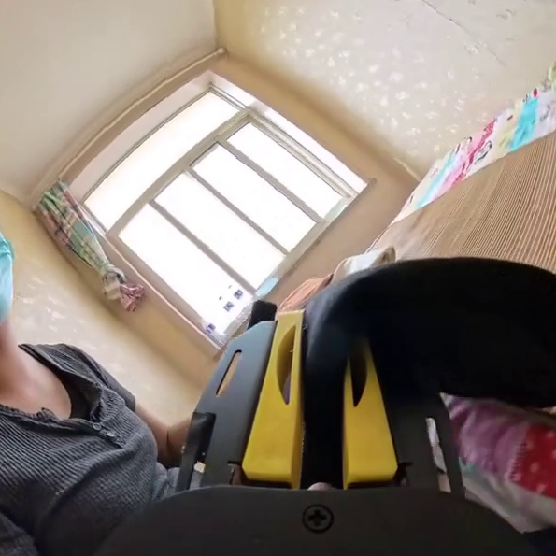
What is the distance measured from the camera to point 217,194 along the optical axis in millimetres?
2148

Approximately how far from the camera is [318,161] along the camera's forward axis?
7.276 ft

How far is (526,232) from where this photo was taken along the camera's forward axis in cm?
32.6

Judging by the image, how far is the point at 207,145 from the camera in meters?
2.281

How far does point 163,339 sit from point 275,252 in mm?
1060

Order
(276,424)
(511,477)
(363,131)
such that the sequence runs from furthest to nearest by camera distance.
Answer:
(363,131) → (511,477) → (276,424)

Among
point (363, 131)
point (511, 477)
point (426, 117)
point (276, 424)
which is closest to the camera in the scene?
point (276, 424)

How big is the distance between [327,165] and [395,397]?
240.6 centimetres

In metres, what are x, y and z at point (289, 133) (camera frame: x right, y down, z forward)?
(0.067, -1.331, 2.236)

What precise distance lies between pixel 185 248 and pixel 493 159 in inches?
80.24

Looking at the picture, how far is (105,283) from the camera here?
5.742ft

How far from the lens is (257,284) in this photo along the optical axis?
199.3cm

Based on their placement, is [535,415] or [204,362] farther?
[204,362]

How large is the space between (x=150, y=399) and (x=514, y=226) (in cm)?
159.6

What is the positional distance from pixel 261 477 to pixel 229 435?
0.048ft

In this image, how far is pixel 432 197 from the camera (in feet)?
3.517

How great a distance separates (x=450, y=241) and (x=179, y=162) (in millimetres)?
2356

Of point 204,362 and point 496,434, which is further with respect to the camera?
point 204,362

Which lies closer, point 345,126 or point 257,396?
point 257,396

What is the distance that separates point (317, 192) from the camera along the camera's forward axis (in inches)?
86.89

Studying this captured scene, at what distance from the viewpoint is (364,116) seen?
1.835 meters

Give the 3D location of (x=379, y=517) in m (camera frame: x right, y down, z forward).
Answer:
(0.019, 0.047, 0.035)

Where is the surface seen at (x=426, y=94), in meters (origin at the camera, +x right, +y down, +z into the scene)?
(0.879, -1.213, 1.282)
